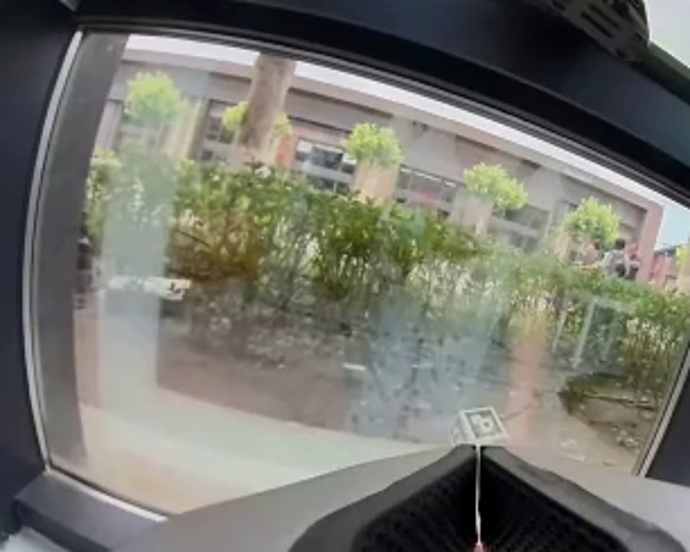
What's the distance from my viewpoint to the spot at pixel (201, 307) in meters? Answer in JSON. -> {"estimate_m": 0.398}
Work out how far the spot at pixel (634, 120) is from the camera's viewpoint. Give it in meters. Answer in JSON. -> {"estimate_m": 0.214}
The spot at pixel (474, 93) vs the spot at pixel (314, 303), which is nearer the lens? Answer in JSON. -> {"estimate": "spot at pixel (474, 93)"}
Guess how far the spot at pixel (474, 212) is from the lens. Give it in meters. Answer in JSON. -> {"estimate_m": 0.332}
